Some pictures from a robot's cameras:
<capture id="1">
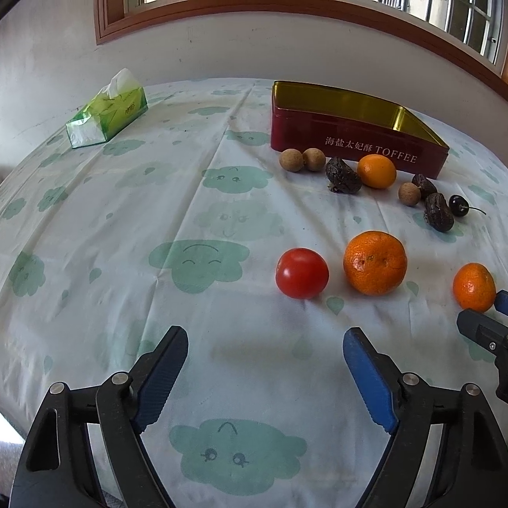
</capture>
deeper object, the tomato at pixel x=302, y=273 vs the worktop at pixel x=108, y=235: worktop
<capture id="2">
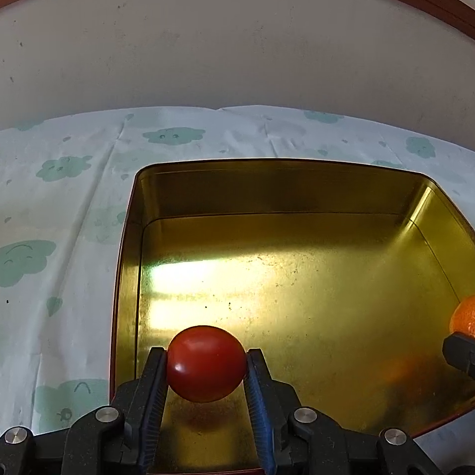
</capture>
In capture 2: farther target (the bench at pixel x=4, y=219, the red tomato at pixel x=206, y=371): bench
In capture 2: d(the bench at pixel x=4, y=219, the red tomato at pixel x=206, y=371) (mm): 245
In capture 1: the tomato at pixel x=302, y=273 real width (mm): 31
